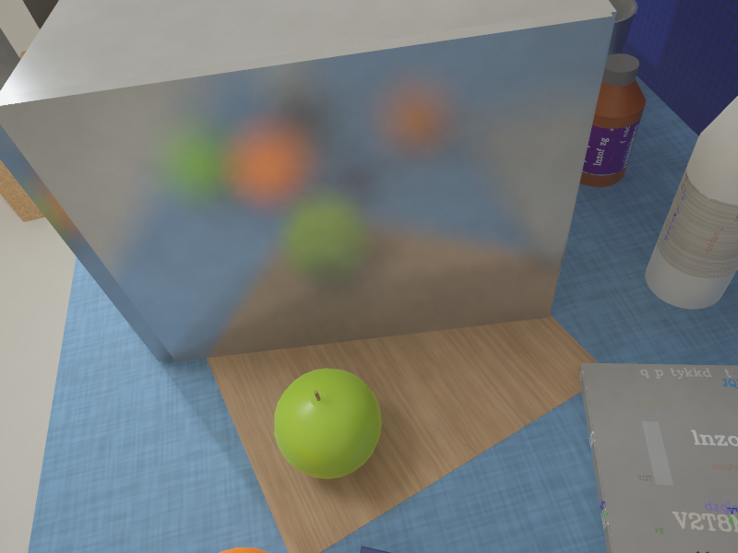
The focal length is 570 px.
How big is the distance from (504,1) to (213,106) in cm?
16.3

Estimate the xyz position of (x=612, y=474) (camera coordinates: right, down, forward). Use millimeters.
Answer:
(160, 130, 372)

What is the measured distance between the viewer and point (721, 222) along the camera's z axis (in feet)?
1.264

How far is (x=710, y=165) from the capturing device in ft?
1.202

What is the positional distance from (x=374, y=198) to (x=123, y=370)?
28.3 centimetres

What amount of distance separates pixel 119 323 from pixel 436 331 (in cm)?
29.1

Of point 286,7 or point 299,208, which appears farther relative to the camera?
point 299,208

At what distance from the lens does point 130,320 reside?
0.438m

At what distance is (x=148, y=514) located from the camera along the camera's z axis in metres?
0.405

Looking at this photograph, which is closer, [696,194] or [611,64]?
[696,194]

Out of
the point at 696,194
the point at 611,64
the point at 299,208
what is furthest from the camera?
the point at 611,64

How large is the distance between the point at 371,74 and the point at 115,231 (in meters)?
0.195

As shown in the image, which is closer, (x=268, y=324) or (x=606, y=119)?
(x=268, y=324)

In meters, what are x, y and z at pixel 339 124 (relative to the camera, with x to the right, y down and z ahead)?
(-0.017, -0.084, 0.312)

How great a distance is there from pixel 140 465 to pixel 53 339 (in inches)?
57.24

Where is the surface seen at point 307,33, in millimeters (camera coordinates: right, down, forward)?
(-33, -129, 301)

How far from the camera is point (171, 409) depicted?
1.499 ft

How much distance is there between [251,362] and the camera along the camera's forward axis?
47.5 centimetres

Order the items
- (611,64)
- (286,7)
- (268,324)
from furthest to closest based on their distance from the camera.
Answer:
(611,64) > (268,324) > (286,7)

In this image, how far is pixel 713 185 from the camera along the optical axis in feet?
1.219

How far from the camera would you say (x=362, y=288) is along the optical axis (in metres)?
0.425

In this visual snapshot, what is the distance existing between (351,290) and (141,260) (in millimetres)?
149

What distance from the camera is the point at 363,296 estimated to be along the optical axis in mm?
431
